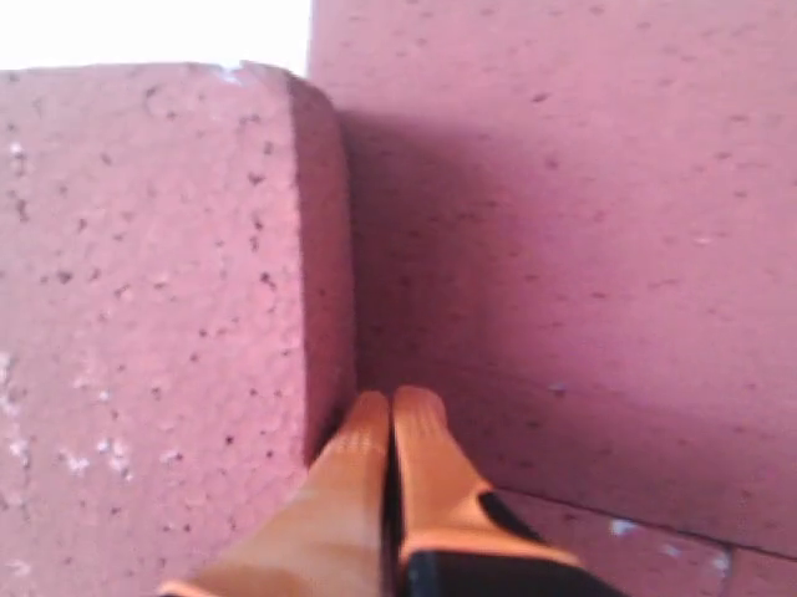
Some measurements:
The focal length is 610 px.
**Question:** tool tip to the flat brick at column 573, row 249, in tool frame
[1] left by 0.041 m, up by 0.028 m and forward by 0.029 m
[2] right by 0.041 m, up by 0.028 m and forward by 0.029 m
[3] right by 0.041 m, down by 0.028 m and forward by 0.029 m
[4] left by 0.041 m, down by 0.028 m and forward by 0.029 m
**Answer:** [2]

